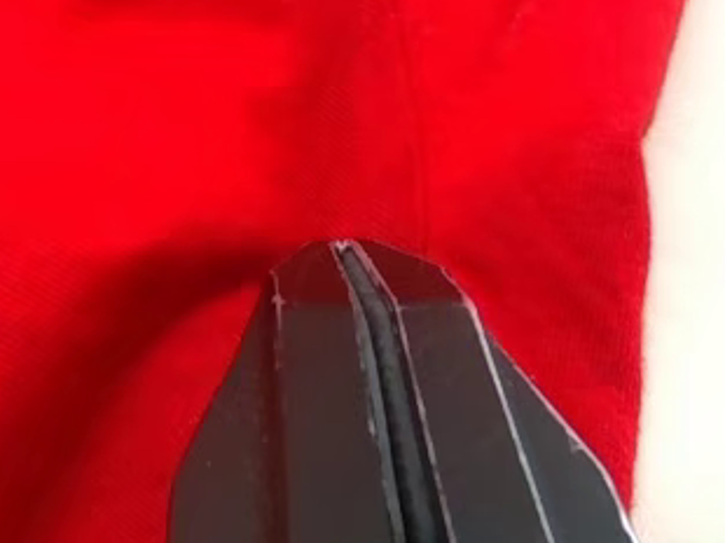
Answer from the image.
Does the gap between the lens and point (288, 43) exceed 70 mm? Yes.
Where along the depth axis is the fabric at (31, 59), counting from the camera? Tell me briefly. Relative to the camera, the fabric at (31, 59) sits at a depth of 95 mm.
